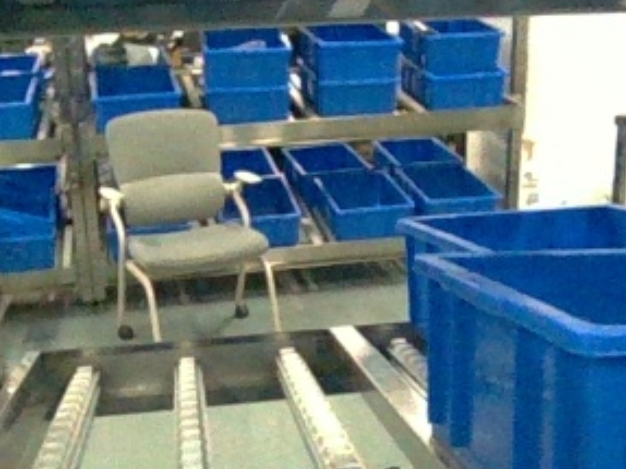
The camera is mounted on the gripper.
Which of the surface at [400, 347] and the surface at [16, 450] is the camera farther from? The surface at [400, 347]
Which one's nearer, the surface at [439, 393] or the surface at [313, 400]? The surface at [439, 393]
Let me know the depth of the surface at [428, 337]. 0.81 meters
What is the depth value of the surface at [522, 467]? 0.61 meters
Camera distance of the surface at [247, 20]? 1.12 meters
